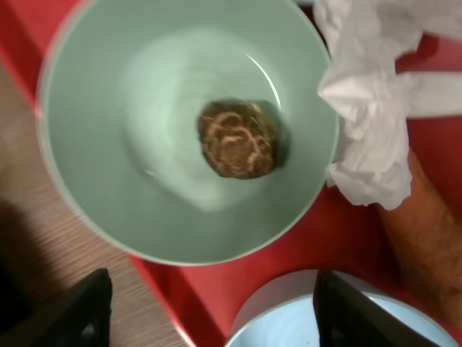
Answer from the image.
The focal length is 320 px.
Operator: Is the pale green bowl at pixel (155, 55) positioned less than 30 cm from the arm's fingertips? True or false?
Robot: True.
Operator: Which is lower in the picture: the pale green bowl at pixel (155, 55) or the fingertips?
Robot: The fingertips.
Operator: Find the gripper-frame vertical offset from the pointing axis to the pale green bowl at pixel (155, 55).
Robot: Up: 5.6 cm.
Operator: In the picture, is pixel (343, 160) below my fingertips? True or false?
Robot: False.
